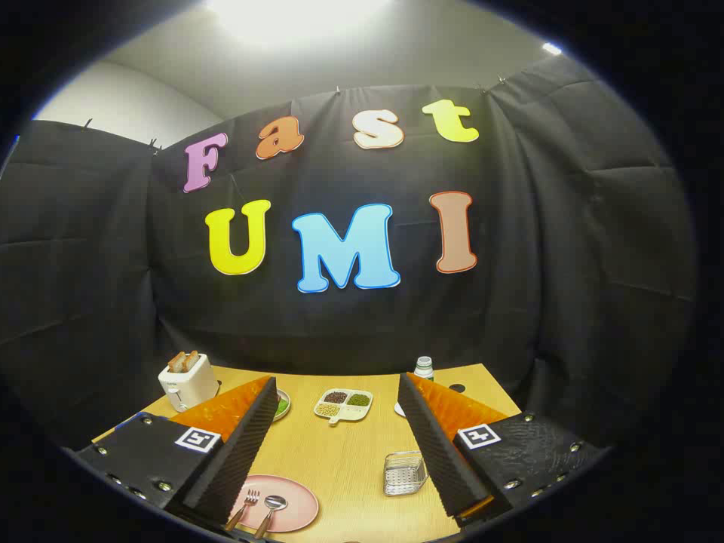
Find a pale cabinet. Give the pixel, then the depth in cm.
Not in the image
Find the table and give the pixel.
(342, 452)
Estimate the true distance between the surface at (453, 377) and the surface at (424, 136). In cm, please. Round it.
Approximately 97 cm
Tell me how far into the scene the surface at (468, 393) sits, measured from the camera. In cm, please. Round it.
Approximately 60 cm
